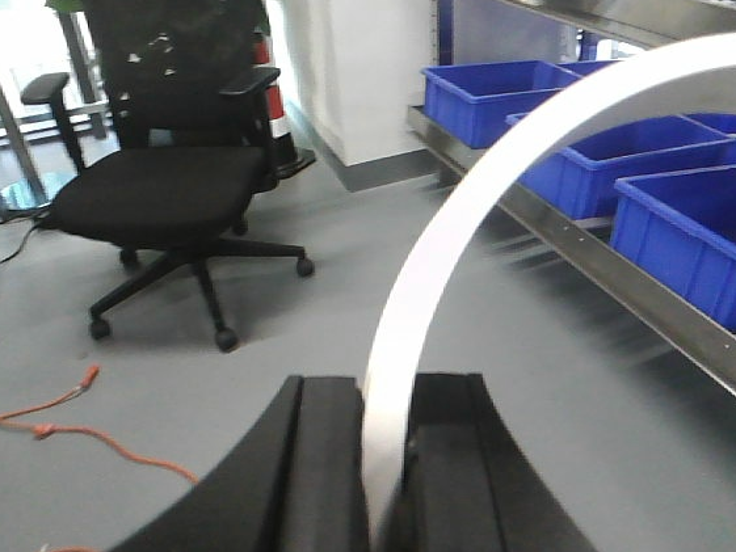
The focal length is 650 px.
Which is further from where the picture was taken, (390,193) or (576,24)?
(390,193)

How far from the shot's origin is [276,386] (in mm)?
1610

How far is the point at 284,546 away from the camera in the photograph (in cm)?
7.8

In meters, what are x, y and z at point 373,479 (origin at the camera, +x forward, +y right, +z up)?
(0.092, 0.001, -0.028)

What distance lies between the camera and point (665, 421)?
4.760 feet

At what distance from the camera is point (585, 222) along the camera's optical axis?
58.04 inches

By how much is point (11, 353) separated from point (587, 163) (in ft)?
5.122

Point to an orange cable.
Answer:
[74, 426]

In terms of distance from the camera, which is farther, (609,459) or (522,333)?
(522,333)

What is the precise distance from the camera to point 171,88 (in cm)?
184.3

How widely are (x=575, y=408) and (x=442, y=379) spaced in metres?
1.492

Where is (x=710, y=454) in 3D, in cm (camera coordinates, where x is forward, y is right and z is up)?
(137.4, 71.1, -36.9)

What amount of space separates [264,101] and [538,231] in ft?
2.648

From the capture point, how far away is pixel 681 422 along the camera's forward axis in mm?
1445

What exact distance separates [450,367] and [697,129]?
867 millimetres

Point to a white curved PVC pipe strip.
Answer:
(492, 171)

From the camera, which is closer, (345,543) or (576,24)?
(345,543)

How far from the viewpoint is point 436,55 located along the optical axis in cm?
214.3

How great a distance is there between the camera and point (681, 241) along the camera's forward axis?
1.244 m

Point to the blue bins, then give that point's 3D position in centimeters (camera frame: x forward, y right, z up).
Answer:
(702,228), at (119.2, 61.7, 8.8)
